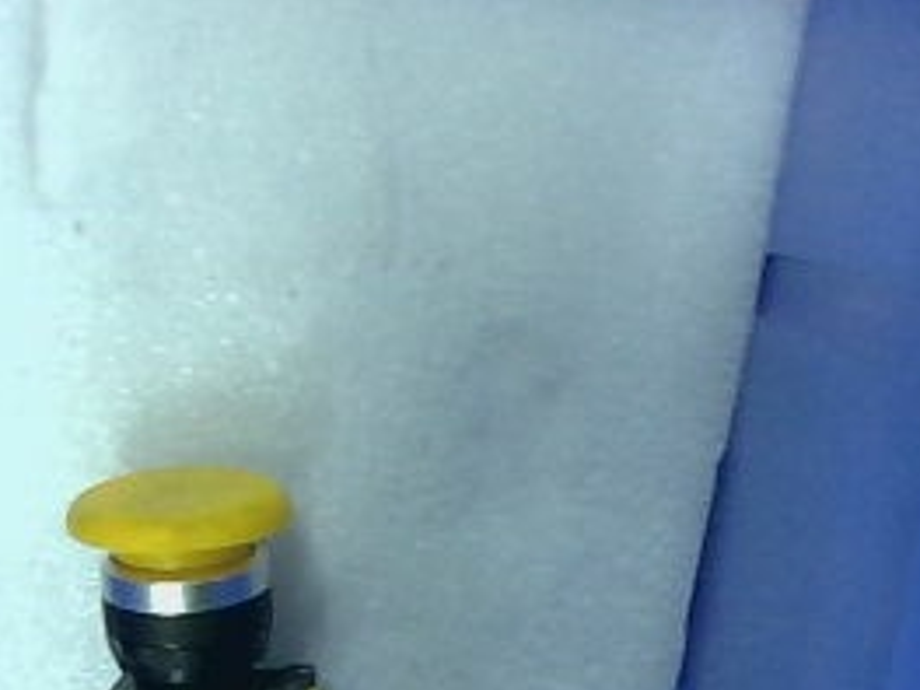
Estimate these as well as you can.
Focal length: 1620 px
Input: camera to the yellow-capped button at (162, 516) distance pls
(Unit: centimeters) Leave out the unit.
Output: 26.7
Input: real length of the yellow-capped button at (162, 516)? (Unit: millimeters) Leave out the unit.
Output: 37
